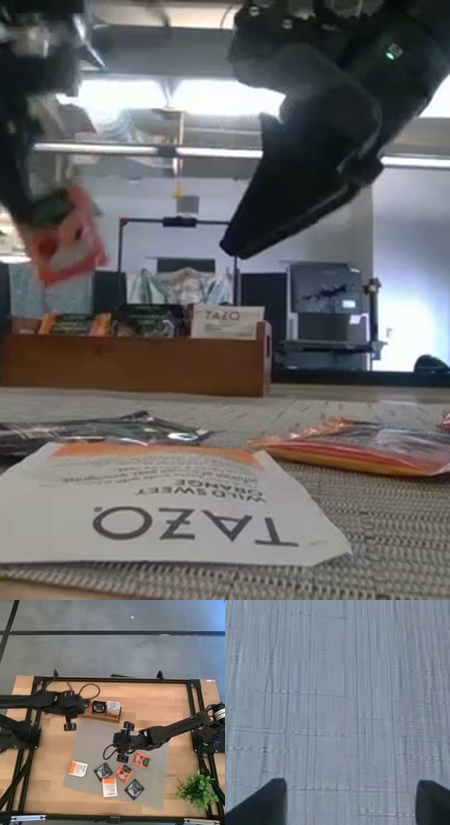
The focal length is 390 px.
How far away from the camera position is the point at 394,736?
22.1 centimetres

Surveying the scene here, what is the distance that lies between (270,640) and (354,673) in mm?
53

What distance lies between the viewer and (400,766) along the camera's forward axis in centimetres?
21.4

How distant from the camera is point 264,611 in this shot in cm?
24.0

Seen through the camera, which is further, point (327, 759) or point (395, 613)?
point (395, 613)

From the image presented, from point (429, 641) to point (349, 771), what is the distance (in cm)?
10.3

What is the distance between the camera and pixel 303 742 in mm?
209

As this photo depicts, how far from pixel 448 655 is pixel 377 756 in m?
0.085

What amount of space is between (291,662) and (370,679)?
0.047 metres

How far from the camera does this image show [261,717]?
21.1 centimetres

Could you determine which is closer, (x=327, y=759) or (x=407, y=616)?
(x=327, y=759)

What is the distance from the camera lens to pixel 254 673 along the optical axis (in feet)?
0.726

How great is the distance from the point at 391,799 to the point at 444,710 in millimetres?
65

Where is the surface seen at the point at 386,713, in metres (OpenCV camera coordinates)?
(0.028, 0.001, 0.226)

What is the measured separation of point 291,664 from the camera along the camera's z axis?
0.228 m

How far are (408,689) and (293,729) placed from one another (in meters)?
0.074

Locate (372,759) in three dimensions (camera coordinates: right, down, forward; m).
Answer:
(0.019, 0.026, 0.213)

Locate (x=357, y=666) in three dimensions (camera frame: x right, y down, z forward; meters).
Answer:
(0.012, -0.027, 0.236)

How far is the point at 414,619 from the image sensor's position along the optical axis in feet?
0.851

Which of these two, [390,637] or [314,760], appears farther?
[390,637]

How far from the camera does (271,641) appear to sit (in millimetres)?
232
